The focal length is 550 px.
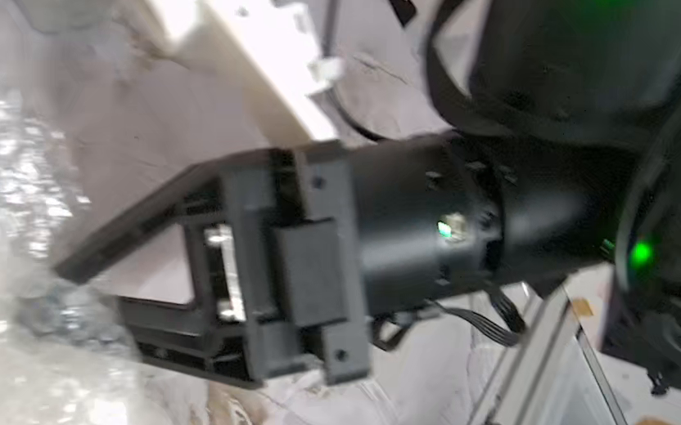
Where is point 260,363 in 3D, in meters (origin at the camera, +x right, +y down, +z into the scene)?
(-0.022, 0.038, 0.144)

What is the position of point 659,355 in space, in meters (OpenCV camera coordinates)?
(0.083, 0.038, 0.178)

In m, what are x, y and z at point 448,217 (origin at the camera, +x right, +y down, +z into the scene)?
(0.028, 0.002, 0.173)

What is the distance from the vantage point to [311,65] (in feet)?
0.55

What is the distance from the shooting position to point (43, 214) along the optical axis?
0.489 ft

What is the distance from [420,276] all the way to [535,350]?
43.3cm

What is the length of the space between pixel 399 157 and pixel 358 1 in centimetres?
35.9

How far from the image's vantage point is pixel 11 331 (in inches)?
5.38

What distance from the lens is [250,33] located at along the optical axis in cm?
16.0

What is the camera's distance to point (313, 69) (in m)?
0.17

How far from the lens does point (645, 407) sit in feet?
2.27

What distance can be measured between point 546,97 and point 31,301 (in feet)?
0.48

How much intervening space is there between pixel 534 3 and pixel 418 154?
0.151 ft

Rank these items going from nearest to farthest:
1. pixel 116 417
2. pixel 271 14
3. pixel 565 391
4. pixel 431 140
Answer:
pixel 116 417, pixel 271 14, pixel 431 140, pixel 565 391

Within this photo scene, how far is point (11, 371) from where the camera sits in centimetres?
13.4

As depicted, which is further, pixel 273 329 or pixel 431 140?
pixel 431 140

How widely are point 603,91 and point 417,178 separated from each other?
46 millimetres

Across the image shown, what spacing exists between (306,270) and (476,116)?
7.3 cm

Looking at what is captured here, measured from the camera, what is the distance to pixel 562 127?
0.16 meters

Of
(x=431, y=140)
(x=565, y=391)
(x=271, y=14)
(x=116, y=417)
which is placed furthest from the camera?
(x=565, y=391)

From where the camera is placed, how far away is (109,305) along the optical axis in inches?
6.07

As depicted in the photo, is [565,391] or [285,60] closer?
[285,60]

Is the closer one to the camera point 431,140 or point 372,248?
point 372,248
